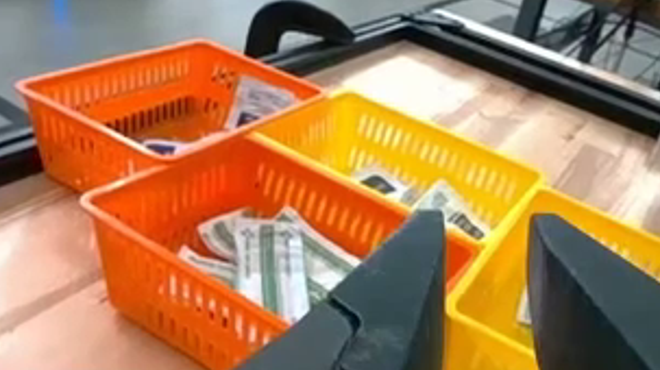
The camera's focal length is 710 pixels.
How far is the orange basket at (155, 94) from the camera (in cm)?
46.0
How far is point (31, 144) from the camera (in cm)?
39.7
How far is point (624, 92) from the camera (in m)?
0.727
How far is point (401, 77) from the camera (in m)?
0.679
